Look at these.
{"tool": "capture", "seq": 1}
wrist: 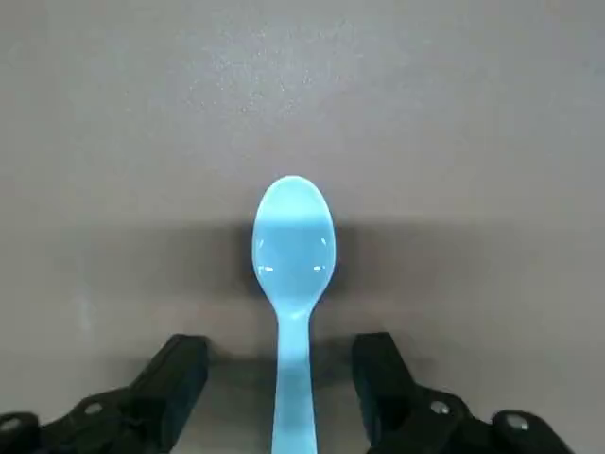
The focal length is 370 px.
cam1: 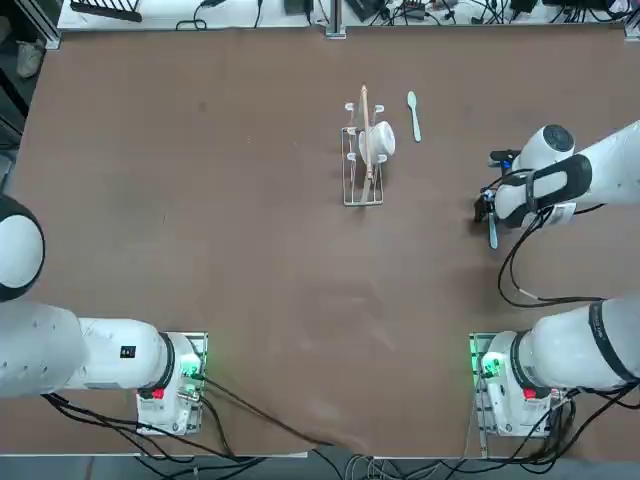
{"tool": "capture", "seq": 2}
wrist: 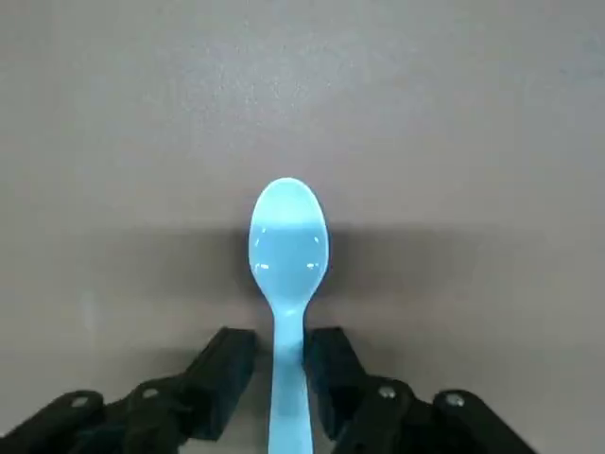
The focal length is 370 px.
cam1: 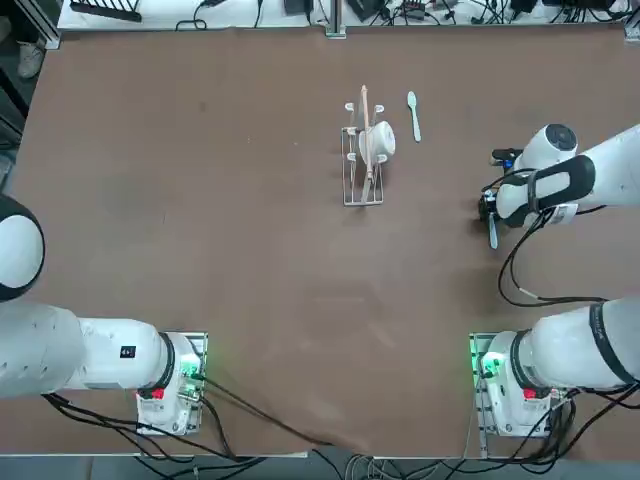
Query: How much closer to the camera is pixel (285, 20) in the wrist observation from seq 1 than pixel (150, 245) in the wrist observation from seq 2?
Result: 2cm
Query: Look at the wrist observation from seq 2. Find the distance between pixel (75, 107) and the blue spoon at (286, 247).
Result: ~10cm
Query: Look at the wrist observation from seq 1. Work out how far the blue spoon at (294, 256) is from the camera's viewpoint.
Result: ~14cm
